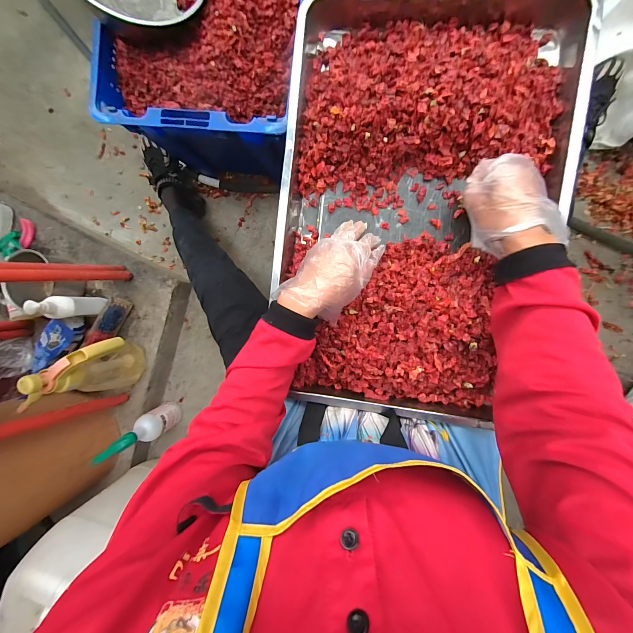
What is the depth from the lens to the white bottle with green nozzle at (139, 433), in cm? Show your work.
Edge pixels: (91, 461), (181, 409)
Physical size across the view ≈ 28.4 cm
Apparent size = √((181 - 91)² + (461 - 409)²) = 104 px
Focal length ≈ 290 px
Distance = focal length · physical size / apparent size = 290 · 28.4 / 104 = 79.2 cm
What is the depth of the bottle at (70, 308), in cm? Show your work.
Edge pixels: (22, 307), (104, 307)
Physical size across the view ≈ 21.1 cm
Apparent size = 104 - 22 = 82 px
Distance = focal length · physical size / apparent size = 290 · 21.1 / 82 = 74.6 cm
